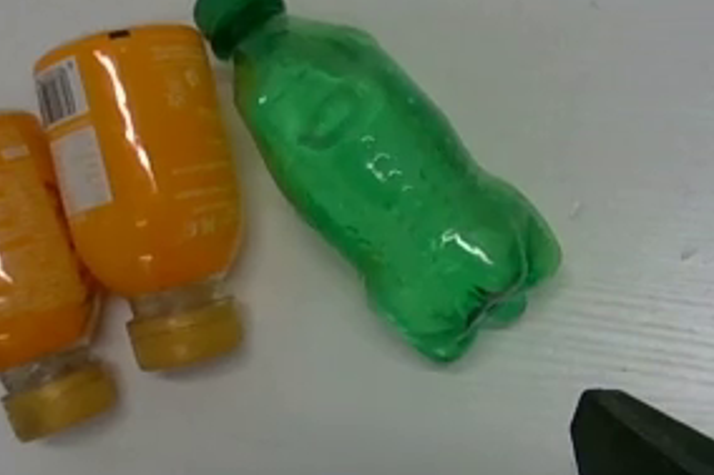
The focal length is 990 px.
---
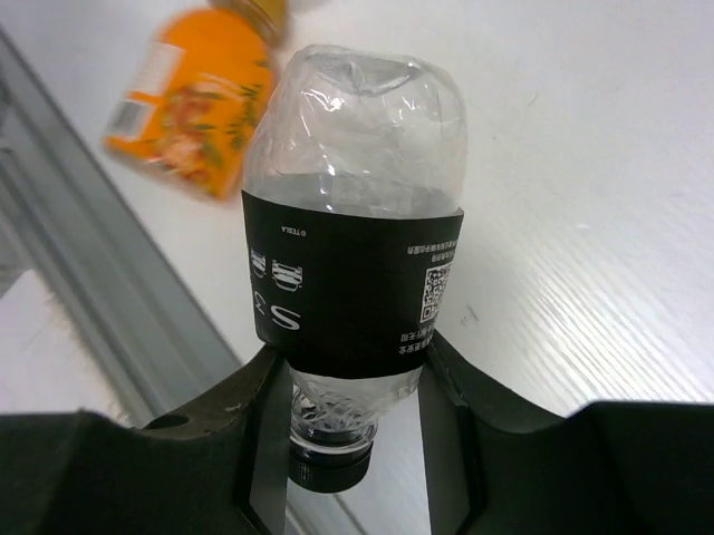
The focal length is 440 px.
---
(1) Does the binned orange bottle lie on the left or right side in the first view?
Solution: Left.
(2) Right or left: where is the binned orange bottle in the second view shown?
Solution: Left.
